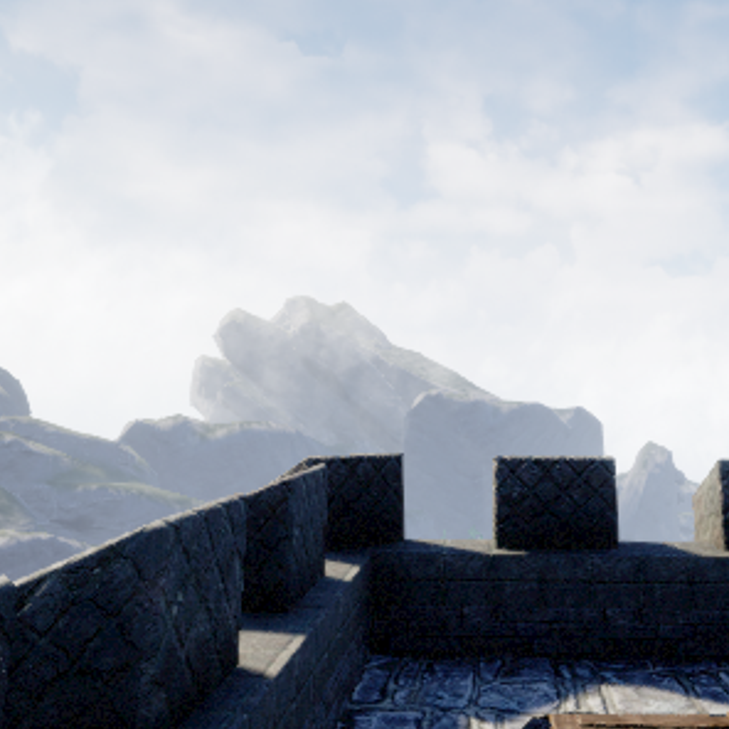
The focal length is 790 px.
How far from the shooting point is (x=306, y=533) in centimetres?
689

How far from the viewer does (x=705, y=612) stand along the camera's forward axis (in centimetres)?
832

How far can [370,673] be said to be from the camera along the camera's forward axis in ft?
27.2

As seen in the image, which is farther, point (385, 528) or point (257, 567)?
point (385, 528)

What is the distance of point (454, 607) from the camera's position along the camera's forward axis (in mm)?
8734

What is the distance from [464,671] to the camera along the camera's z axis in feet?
27.1

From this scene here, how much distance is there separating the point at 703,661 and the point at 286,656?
513cm

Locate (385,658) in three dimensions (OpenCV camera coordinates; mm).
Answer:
(316, 2955, 8743)

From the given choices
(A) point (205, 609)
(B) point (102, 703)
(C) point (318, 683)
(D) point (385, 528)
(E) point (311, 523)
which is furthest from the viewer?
(D) point (385, 528)

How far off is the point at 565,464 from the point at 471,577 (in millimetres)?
1569

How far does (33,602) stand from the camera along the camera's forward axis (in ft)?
13.0

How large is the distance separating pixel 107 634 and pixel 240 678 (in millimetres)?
1256

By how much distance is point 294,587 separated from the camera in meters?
6.54

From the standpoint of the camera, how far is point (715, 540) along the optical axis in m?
8.84

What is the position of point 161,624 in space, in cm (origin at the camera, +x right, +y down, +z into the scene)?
(-87, 113, 396)

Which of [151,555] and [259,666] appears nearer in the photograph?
[151,555]

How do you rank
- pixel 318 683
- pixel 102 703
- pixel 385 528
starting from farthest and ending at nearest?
pixel 385 528
pixel 318 683
pixel 102 703

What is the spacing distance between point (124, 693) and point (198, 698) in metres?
0.71

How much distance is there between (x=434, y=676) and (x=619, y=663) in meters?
1.91

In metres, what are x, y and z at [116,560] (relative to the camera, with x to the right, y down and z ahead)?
(-1.07, 0.84, 3.92)

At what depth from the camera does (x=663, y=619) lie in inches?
330

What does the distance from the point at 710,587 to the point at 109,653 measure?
6573mm

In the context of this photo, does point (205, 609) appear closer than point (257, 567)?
Yes
